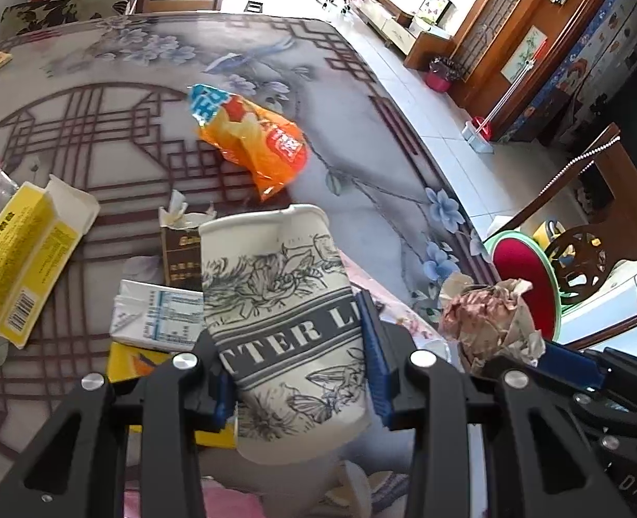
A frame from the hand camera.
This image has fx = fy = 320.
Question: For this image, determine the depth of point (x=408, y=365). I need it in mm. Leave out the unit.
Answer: 81

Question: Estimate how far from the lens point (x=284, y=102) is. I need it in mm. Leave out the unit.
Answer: 369

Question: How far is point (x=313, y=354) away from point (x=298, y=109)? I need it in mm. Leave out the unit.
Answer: 353

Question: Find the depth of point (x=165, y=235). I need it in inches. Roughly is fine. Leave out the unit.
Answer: 9

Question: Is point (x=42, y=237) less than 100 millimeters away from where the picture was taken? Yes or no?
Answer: No.

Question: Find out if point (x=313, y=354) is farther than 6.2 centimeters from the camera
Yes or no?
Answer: Yes.

